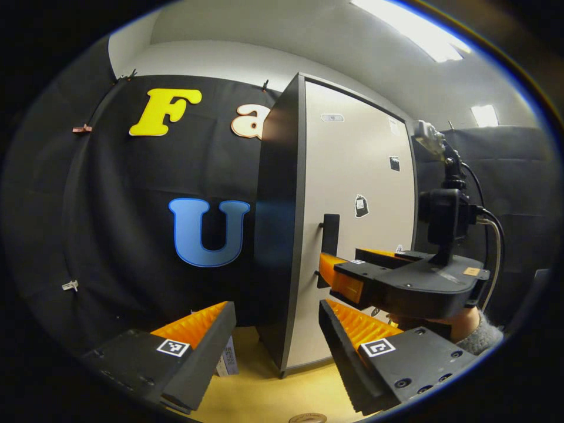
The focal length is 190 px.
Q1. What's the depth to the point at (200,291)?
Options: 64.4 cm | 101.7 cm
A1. 64.4 cm

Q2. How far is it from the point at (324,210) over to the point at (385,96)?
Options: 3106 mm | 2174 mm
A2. 2174 mm

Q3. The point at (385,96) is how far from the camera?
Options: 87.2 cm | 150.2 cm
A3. 150.2 cm

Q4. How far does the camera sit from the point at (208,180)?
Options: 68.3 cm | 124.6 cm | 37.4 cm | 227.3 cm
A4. 68.3 cm

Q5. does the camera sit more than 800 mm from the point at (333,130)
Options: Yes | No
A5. No

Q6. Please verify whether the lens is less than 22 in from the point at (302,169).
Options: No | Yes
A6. Yes

